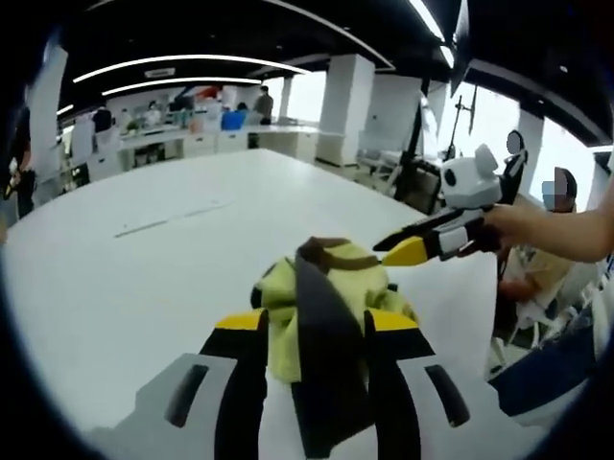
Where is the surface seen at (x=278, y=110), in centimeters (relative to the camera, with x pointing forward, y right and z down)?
(519.0, -106.6, -339.4)

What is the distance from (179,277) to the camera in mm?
234

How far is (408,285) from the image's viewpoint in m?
0.289

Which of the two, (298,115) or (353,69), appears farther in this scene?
(298,115)

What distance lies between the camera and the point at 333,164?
395.4 cm

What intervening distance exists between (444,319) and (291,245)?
0.274 m

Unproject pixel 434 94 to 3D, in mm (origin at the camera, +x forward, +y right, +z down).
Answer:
(3009, 2461, -2745)

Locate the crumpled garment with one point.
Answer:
[326, 302]

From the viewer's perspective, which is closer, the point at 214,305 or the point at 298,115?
the point at 214,305

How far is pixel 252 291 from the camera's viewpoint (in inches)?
7.68

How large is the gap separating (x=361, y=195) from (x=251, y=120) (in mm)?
3089

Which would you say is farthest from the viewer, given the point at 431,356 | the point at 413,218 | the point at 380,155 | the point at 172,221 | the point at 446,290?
the point at 380,155

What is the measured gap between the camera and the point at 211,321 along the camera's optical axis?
7.52 inches

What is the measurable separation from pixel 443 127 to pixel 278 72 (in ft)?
15.486

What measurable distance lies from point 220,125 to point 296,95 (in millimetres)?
3666

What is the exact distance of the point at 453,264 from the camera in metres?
0.350

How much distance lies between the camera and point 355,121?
3.684 meters

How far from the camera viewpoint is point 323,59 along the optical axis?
344.7cm
